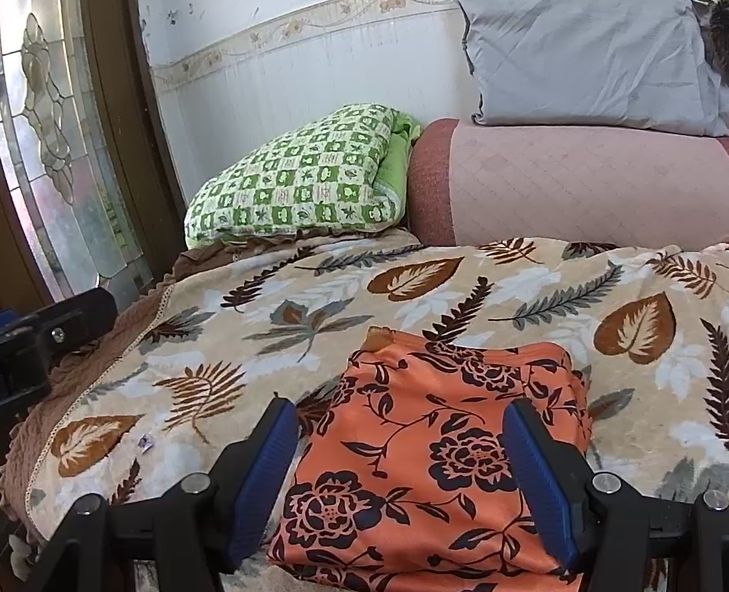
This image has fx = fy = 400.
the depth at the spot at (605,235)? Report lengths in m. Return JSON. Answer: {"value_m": 0.649}
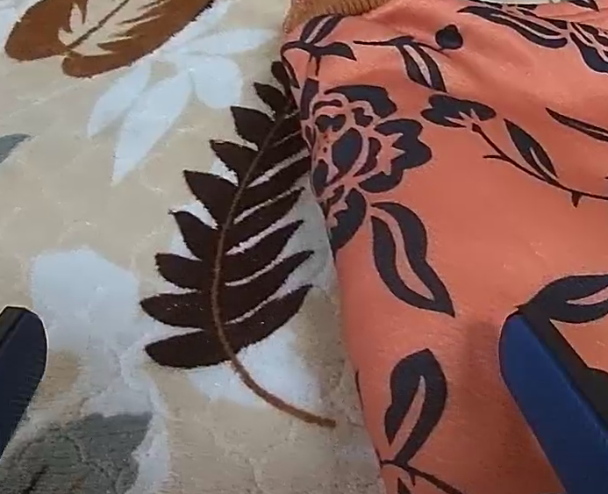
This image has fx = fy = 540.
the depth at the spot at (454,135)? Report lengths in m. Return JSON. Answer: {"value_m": 0.157}
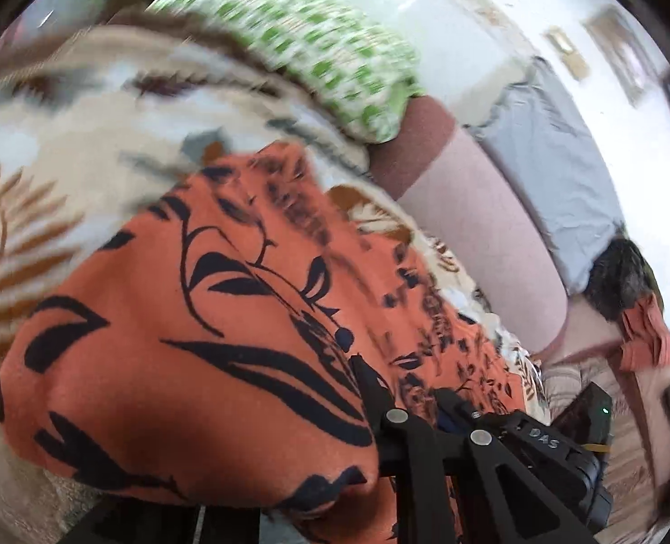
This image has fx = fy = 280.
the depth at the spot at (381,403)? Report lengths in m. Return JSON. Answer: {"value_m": 0.081}
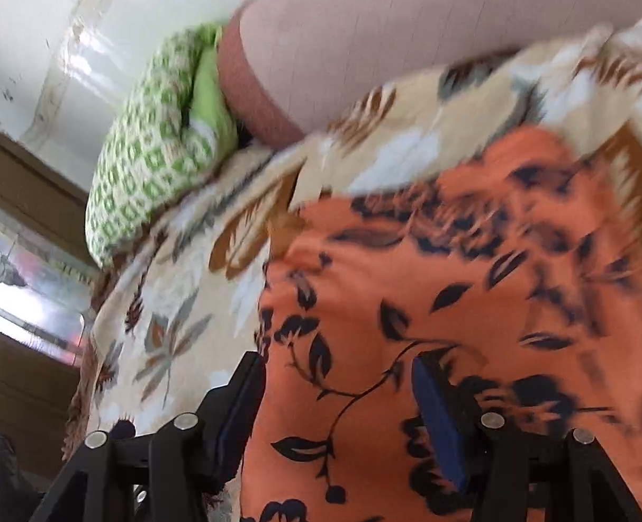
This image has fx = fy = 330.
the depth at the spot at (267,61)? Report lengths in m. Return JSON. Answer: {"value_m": 0.388}
